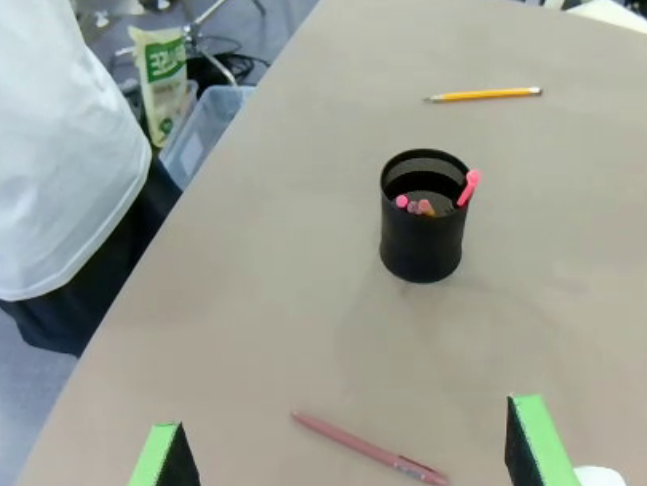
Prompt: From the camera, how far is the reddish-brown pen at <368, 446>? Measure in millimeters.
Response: About 457 millimeters.

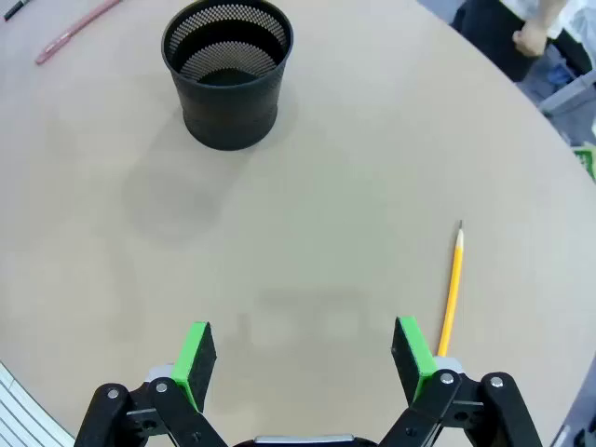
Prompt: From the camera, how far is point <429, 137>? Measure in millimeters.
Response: About 307 millimeters.

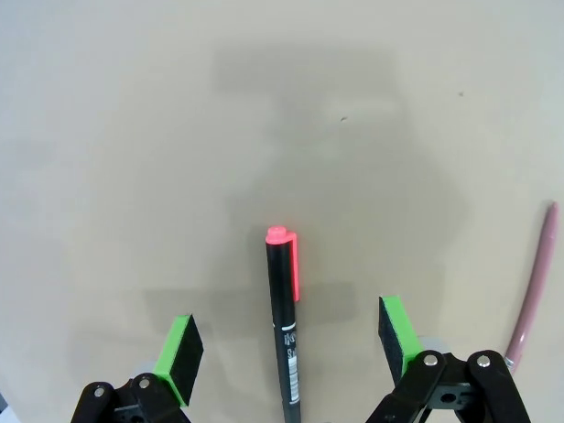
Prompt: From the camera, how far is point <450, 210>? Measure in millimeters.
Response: About 144 millimeters.

